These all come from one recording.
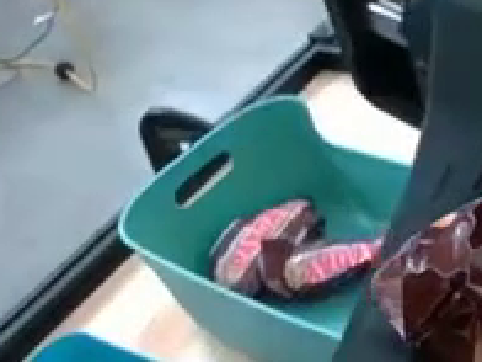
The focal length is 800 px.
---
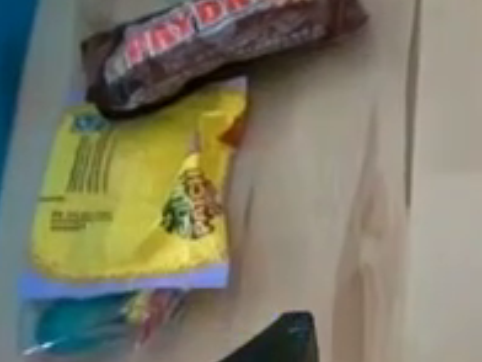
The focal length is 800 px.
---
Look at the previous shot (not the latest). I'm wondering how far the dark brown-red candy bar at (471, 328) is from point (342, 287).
36.9 centimeters

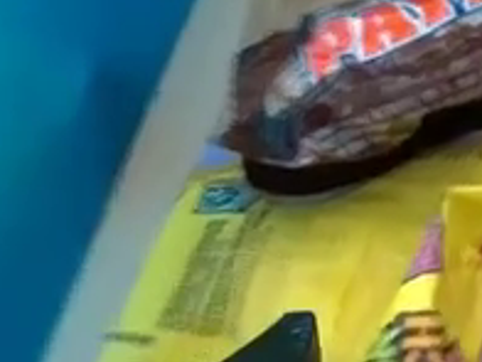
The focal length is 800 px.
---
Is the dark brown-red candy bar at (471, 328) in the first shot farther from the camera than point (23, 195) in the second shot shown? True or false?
false

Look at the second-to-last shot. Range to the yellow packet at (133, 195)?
27.9 centimeters

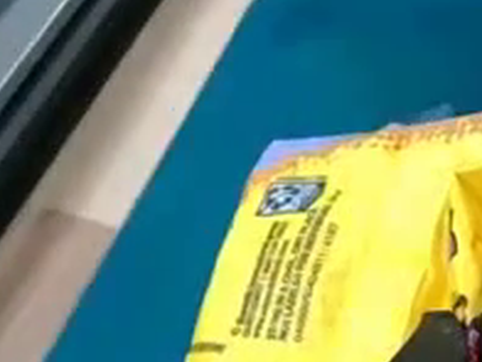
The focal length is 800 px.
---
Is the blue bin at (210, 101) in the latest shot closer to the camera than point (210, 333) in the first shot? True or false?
true

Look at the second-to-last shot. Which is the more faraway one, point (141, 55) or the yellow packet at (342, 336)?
point (141, 55)

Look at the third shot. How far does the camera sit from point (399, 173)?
12.6 centimeters

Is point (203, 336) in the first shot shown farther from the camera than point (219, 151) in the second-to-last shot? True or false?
true

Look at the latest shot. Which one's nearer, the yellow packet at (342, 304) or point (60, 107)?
the yellow packet at (342, 304)

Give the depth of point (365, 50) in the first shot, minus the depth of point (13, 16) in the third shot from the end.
-13.3 centimeters

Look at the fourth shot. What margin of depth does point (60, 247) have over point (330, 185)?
13.5 centimeters

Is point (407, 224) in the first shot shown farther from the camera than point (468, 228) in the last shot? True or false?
true

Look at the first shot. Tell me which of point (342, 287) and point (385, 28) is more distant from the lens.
point (342, 287)

